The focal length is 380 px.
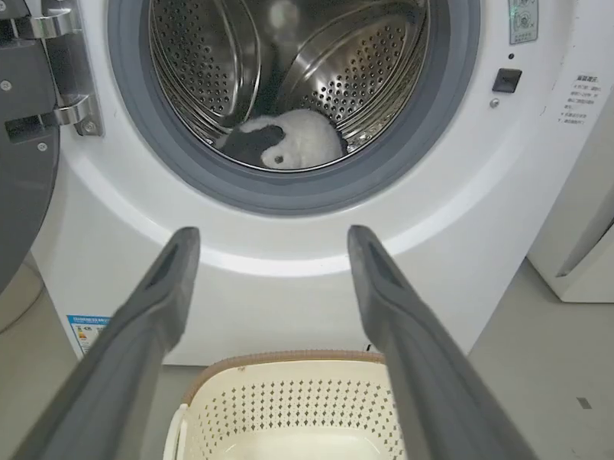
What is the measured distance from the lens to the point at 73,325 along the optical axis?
51.6cm

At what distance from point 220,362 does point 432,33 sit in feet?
1.421

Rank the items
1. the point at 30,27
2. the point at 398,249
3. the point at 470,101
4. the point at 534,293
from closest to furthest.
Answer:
the point at 30,27 → the point at 470,101 → the point at 398,249 → the point at 534,293

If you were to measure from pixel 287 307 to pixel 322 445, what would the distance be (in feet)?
0.690

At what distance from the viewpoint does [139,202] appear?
1.384 feet

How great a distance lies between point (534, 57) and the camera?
35.5 cm

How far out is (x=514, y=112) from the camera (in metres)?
0.388

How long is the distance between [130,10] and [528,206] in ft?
1.499

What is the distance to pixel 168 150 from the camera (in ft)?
1.271

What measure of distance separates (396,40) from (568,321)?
0.662 m

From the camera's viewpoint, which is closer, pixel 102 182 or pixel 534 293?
pixel 102 182

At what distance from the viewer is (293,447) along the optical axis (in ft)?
1.754

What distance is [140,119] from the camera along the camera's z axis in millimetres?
364

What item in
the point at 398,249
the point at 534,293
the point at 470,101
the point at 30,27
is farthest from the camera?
the point at 534,293

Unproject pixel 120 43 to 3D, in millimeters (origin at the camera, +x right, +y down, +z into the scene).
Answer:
(-172, -172, 322)

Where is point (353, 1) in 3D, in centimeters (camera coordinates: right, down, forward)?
(7.9, -39.8, 63.4)

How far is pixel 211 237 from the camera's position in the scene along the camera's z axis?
459mm

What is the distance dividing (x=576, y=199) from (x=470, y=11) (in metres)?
0.607

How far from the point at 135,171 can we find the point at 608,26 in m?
0.475

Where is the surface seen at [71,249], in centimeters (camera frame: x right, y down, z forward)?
(-28.7, 2.5, 43.3)

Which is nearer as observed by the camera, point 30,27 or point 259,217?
point 30,27

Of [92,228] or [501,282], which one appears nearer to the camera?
[92,228]

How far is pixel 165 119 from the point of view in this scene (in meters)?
0.378
